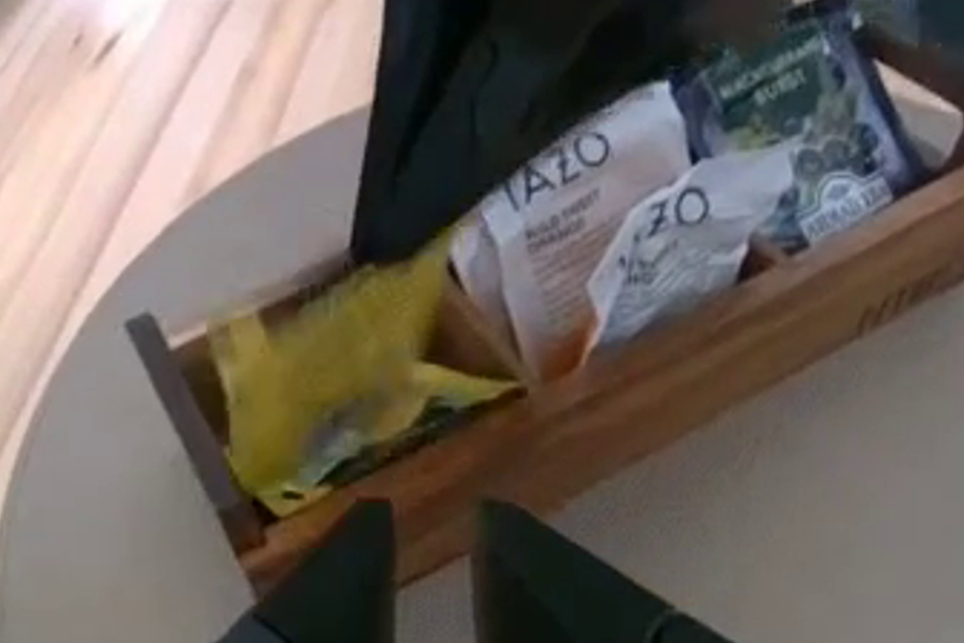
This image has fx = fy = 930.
- To keep the packet at 672,259 in the shot while discarding one half, right or left, which half goes?
= left
- Which side of the frame should the arm head for if it wants to touch the packet at 672,259: left or right?
= right
